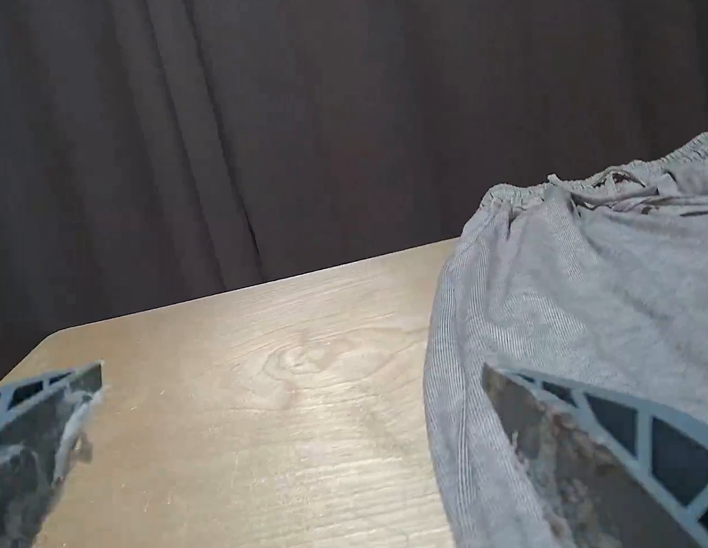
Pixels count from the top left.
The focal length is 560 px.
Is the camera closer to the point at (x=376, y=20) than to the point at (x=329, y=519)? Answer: No
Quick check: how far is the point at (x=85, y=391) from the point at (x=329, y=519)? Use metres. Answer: 0.165
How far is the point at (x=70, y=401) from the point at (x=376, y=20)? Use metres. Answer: 1.118
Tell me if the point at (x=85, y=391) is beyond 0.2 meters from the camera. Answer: No
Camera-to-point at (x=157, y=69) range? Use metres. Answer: 1.054
